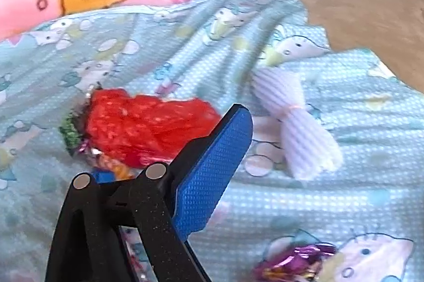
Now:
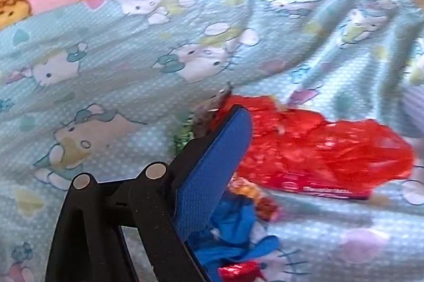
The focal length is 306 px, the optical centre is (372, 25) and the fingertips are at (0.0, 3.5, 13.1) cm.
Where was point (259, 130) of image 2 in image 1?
[109, 113]
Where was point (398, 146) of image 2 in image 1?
[211, 117]
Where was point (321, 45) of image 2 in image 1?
[184, 44]
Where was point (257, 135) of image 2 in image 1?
[107, 117]
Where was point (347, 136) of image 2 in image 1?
[173, 112]
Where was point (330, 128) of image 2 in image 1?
[161, 107]
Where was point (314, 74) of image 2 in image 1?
[180, 70]
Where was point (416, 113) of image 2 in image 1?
[260, 93]
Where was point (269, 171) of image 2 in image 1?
[118, 145]
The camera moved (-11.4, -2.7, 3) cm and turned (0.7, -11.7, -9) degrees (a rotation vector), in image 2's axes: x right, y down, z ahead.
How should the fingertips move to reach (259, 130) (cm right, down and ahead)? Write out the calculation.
Match in image 1: (109, 113)
Lens distortion: too large to triangulate
Depth by eye ≈ 18.8 cm
Right of the camera ≈ -7.7 cm
Down from the camera ≈ 7.1 cm
From the fingertips = (right, down, depth) − fingertips = (-7.7, 7.1, 18.8) − (0.0, 3.5, 13.1) = (-7.7, 3.6, 5.7) cm
Between the fingers? no
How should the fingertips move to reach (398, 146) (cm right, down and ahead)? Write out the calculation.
Match in image 1: (211, 117)
Lens distortion: too large to triangulate
Depth by eye ≈ 20.6 cm
Right of the camera ≈ 1.8 cm
Down from the camera ≈ 8.7 cm
From the fingertips = (right, down, depth) − fingertips = (1.8, 8.7, 20.6) − (0.0, 3.5, 13.1) = (1.8, 5.2, 7.5) cm
Between the fingers? no
